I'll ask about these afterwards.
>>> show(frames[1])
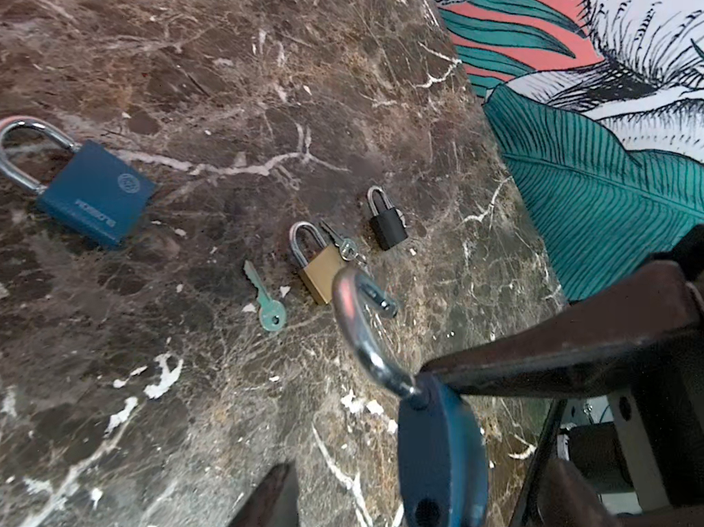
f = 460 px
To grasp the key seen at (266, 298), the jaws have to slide left.
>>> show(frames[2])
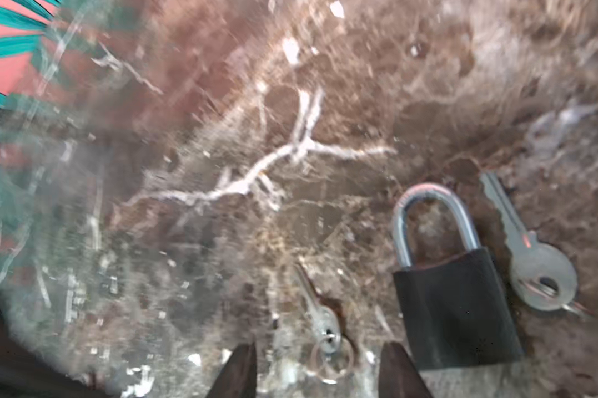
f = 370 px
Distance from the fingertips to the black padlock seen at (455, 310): 4 centimeters.
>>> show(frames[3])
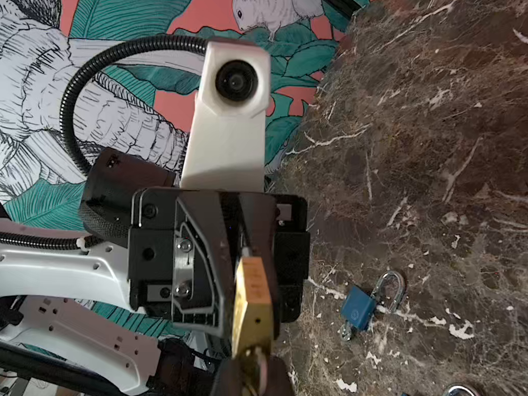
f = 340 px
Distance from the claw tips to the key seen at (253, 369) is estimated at 1 centimeter.
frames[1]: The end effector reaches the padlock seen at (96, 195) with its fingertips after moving 14 centimeters to the left, 0 centimeters up and 13 centimeters forward.
